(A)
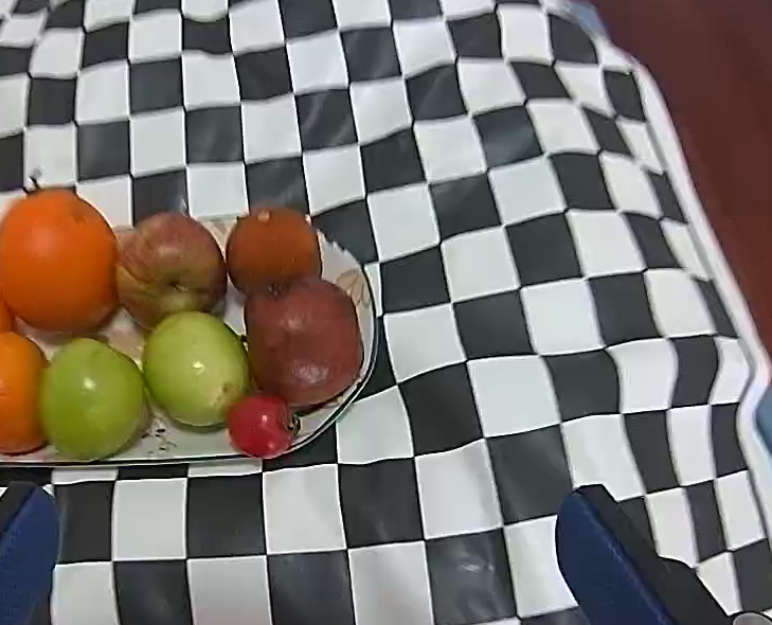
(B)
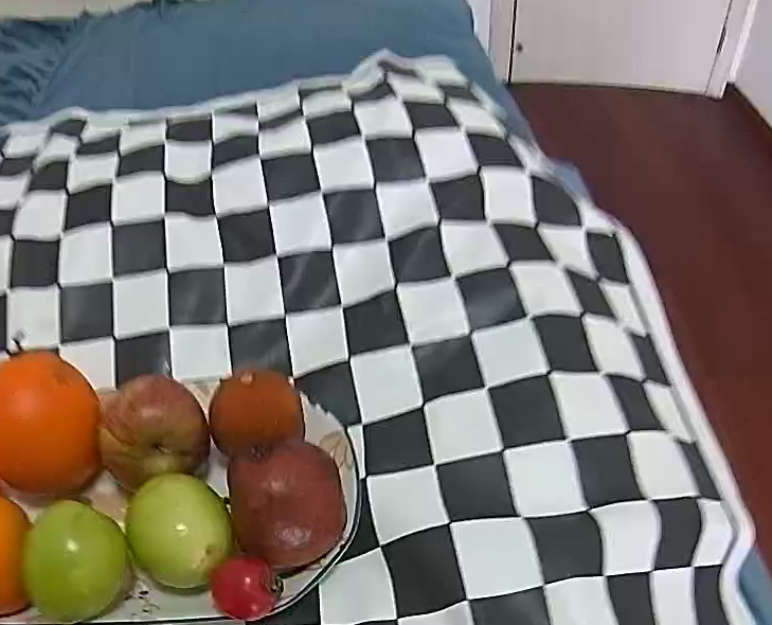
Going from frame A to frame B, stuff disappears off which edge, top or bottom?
bottom
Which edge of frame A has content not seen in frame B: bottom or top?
bottom
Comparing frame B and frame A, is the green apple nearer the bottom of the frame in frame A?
no
